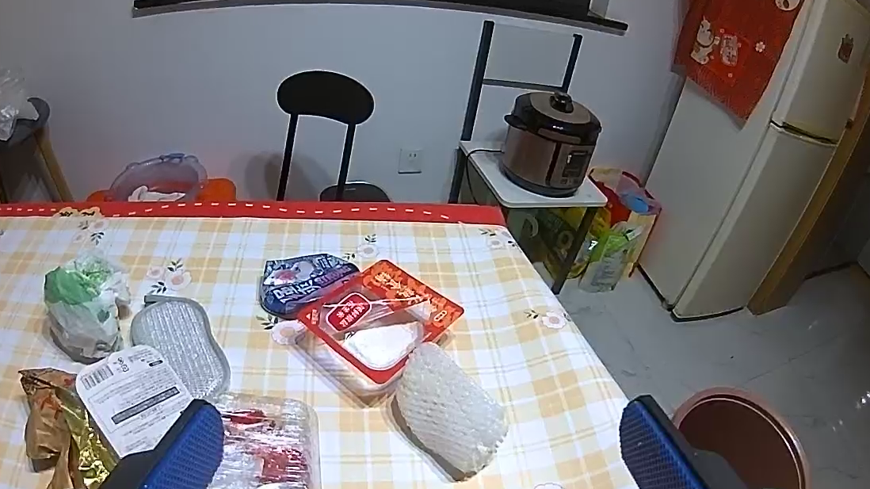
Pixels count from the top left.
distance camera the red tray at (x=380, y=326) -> 0.568 m
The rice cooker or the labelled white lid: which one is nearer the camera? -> The labelled white lid
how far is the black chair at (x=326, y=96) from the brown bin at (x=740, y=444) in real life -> 1.118 m
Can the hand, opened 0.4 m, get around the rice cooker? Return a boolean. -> True
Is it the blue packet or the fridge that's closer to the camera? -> The blue packet
